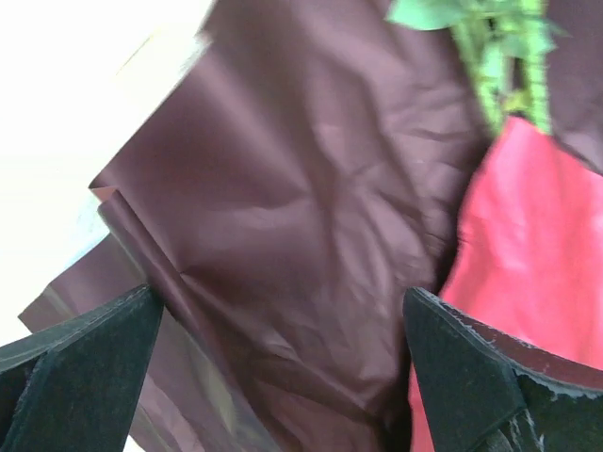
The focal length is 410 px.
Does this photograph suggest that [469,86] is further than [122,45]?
Yes

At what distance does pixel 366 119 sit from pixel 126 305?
6.57 inches

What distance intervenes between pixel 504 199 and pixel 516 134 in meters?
0.036

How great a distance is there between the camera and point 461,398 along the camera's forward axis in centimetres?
9.6

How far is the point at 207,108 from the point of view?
0.212m

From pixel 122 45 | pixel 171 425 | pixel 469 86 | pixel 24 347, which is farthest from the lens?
pixel 469 86

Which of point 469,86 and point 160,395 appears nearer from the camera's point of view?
point 160,395

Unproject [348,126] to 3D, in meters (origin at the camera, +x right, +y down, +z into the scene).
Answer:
(0.026, -0.056, 0.230)

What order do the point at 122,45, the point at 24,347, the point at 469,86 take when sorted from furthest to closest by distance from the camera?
1. the point at 469,86
2. the point at 122,45
3. the point at 24,347

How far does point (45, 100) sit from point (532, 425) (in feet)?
0.743

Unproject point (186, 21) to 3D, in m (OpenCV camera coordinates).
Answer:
(-0.059, -0.104, 0.206)

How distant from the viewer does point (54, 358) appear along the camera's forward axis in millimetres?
82

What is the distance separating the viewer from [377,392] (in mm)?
249

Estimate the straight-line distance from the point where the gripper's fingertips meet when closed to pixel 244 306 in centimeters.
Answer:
8.4

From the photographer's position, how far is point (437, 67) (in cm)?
23.9

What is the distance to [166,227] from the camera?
21.1 cm

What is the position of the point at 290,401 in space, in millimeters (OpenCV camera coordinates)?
(-6, 104, 239)

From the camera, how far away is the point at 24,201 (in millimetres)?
196

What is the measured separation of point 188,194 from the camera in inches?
8.45

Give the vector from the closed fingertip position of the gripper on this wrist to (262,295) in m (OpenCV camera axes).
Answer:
(-0.015, 0.014, 0.080)

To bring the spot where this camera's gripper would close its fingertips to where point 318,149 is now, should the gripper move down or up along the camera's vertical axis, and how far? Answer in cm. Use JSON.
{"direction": "up", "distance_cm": 6.8}

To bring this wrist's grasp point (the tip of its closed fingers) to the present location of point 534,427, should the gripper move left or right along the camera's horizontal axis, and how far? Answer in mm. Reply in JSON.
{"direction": "right", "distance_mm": 46}

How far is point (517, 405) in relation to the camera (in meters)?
0.072

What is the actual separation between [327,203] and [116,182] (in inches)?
4.39

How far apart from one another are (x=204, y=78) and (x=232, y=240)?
0.086 meters

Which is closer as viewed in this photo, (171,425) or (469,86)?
(171,425)

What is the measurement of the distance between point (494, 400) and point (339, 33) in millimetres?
202
